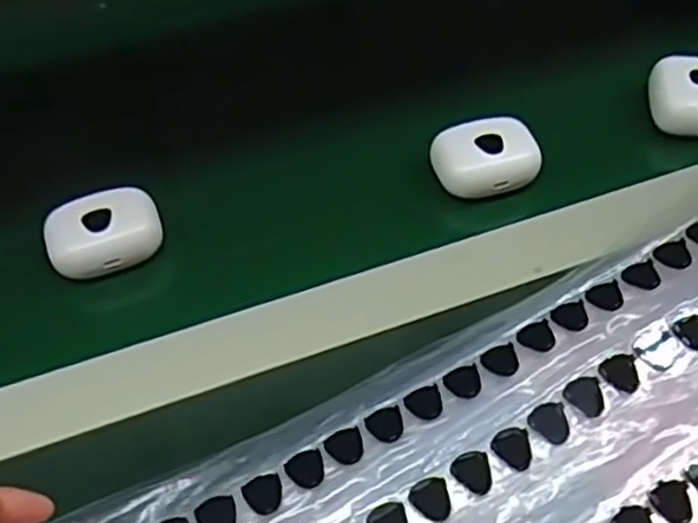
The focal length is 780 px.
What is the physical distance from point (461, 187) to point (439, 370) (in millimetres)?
131

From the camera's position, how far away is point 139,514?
1.035 feet

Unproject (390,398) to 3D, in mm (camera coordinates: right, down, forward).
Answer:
(18, 60, 341)

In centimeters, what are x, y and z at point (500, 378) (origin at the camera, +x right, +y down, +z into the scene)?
(6.6, 5.1, 33.8)

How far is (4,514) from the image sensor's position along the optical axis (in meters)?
0.289

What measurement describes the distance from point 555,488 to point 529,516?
1.6cm

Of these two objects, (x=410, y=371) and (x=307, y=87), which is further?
(x=307, y=87)

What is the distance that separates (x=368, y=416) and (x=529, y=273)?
0.121 metres

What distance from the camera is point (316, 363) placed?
1.236 ft

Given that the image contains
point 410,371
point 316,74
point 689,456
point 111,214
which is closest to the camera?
point 689,456

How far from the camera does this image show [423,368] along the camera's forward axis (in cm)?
35.1

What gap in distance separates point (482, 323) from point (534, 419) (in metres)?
0.057

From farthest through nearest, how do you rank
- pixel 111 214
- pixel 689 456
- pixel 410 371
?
pixel 111 214 → pixel 410 371 → pixel 689 456

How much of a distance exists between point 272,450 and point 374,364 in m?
0.063

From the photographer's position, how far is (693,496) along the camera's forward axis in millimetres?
300

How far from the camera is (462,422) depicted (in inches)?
12.85

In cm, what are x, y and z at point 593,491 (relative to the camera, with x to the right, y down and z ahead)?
(9.5, 9.0, 30.2)

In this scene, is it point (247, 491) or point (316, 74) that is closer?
point (247, 491)

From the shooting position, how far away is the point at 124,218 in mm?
420

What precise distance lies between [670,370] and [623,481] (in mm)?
57

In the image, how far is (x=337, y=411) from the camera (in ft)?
1.135

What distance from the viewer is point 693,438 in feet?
1.022

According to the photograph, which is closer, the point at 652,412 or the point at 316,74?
the point at 652,412
